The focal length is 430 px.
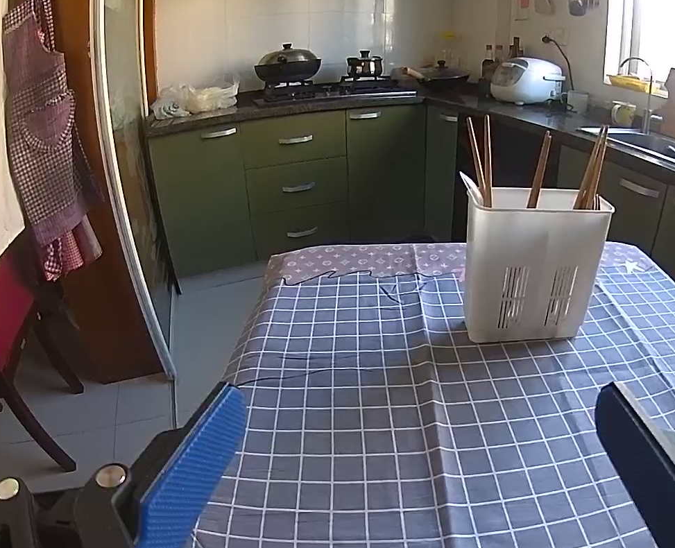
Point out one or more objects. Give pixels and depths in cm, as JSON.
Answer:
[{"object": "white utensil holder", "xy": [536, 266], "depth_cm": 38.6}, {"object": "bench", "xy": [424, 474], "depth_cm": 30.8}]

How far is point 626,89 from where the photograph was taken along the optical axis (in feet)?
4.360

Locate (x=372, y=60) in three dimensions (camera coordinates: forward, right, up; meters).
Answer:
(1.956, 0.142, 1.070)

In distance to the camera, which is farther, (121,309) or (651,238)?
(121,309)

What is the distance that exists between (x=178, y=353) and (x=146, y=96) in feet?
3.764

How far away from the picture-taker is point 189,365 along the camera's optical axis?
153.9 centimetres

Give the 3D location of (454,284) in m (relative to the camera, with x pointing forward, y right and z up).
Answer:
(0.551, 0.155, -0.014)

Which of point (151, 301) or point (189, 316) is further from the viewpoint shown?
point (189, 316)

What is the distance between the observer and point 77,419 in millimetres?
1290

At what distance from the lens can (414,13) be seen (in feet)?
7.058

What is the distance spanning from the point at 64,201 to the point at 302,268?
889 millimetres

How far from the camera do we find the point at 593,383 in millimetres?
362

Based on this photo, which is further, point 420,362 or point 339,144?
point 339,144

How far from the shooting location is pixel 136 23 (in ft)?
4.909

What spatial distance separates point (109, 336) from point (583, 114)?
2038mm

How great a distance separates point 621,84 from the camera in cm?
132.6

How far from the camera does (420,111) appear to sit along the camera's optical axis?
6.205ft

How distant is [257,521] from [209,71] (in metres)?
2.209
